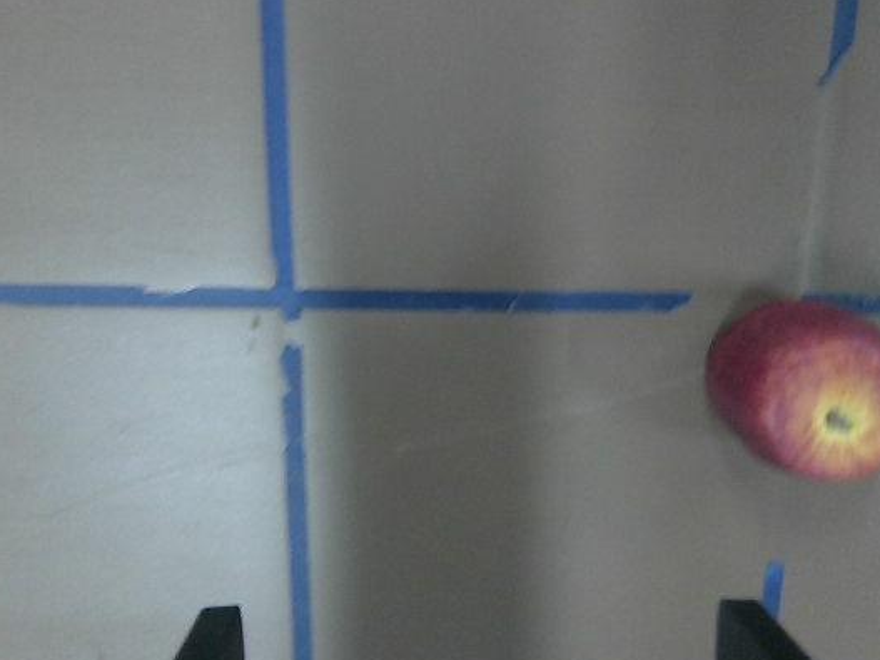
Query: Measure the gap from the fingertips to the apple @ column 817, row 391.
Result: The distance separating the apple @ column 817, row 391 from the fingertips is 20.8 cm.
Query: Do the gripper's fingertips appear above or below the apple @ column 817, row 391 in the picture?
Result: In the picture, the gripper's fingertips are below the apple @ column 817, row 391.
